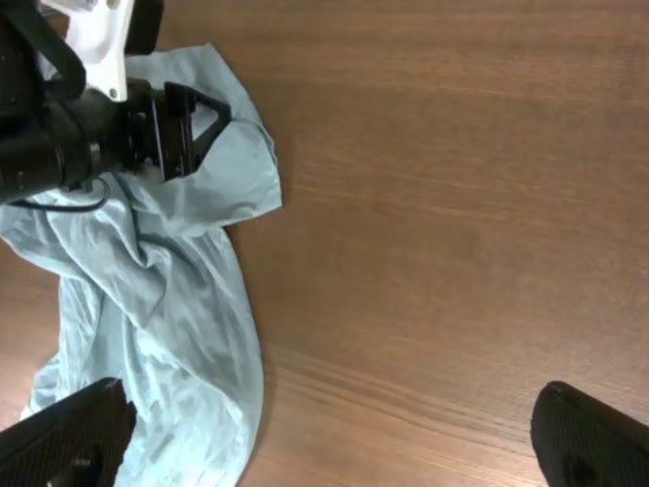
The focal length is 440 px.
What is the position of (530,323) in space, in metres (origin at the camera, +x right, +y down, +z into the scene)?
(0.158, 0.062, 0.333)

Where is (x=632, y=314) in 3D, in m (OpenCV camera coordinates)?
(0.224, 0.052, 0.313)

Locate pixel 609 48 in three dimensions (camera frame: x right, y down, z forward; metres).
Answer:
(0.209, -0.143, 0.315)

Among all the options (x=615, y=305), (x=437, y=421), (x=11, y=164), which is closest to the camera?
(x=11, y=164)

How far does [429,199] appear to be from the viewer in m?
0.35

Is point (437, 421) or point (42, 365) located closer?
point (437, 421)

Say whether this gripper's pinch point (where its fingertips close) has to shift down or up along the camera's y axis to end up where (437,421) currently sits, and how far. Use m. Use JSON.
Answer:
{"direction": "down", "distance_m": 0.110}

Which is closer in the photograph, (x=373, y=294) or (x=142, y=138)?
(x=142, y=138)

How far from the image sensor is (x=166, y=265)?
0.42 meters

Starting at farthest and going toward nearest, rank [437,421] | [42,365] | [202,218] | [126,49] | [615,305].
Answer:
[42,365]
[202,218]
[437,421]
[615,305]
[126,49]

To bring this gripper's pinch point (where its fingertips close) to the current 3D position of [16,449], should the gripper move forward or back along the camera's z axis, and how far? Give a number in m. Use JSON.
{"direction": "back", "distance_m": 0.031}

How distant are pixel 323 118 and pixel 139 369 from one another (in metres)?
0.30

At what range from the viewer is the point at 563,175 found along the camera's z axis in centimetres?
32.5

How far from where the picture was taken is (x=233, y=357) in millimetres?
407

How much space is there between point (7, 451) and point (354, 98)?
35.2 cm

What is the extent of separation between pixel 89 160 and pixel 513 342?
12.89 inches

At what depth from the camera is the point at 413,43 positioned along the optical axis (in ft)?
1.17

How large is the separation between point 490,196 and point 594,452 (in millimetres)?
289

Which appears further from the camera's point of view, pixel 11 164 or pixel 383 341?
pixel 383 341

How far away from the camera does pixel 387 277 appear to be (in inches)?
14.40

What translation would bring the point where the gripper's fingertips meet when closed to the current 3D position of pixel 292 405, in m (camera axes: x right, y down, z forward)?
(-0.030, 0.110, 0.298)

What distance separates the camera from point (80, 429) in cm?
7.7

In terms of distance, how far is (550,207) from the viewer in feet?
1.08

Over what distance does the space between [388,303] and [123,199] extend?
0.27 metres

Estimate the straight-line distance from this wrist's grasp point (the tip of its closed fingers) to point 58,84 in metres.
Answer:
0.23

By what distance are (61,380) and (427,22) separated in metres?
0.48

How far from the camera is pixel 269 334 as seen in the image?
1.308ft
